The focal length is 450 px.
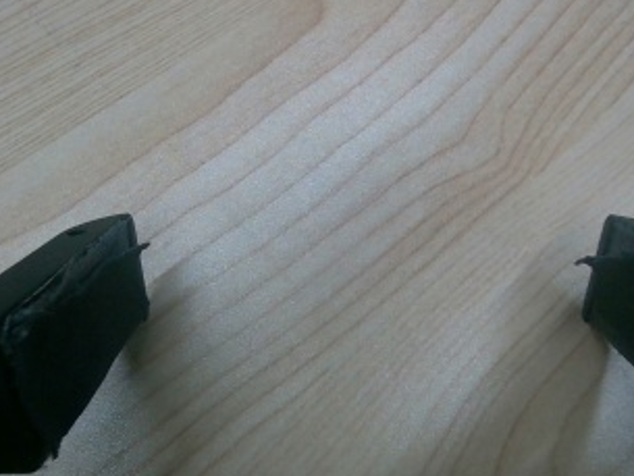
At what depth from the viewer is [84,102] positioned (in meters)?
0.12

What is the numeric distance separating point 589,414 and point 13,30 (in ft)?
0.57

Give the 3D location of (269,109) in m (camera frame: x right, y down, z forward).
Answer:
(-0.012, -0.033, 0.117)

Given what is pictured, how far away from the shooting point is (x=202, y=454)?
0.09 m

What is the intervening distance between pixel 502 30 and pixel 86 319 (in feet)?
0.42

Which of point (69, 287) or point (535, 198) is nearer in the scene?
point (69, 287)

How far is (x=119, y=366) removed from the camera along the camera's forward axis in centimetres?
9.4

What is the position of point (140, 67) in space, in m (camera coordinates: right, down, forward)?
(-0.047, -0.046, 0.122)

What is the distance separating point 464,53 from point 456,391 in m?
0.09

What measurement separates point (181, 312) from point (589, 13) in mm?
140

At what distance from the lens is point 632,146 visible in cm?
11.3

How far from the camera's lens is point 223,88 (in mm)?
119

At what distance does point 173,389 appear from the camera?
3.63 inches

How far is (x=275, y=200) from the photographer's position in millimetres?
107

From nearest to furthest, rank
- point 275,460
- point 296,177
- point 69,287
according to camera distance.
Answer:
point 69,287
point 275,460
point 296,177

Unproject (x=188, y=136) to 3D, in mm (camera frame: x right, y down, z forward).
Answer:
(-32, -26, 114)

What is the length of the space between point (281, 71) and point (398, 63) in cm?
3.2

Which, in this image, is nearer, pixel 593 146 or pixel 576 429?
pixel 576 429

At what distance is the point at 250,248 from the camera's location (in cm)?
10.3

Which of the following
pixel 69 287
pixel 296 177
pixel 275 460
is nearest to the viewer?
pixel 69 287

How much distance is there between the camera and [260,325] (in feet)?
0.32

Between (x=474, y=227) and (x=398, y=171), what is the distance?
0.074 feet
